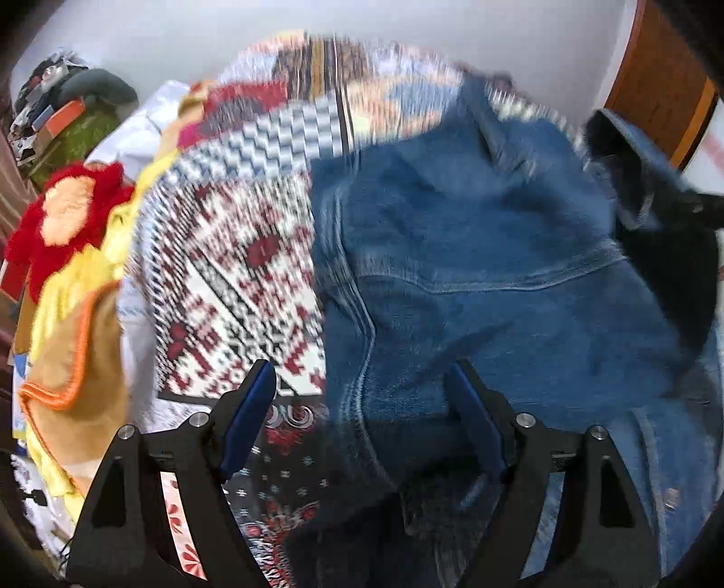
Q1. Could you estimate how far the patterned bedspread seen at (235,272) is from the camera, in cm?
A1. 22.2 centimeters.

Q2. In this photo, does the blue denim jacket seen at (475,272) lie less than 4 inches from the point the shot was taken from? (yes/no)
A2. No.

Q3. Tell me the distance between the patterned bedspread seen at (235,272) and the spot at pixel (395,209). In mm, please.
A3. 143 millimeters.

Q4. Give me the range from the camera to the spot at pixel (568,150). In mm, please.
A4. 236 millimeters.

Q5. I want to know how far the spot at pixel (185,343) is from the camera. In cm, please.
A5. 19.2 centimeters.

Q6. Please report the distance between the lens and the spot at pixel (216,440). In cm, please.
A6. 6.4 centimeters.

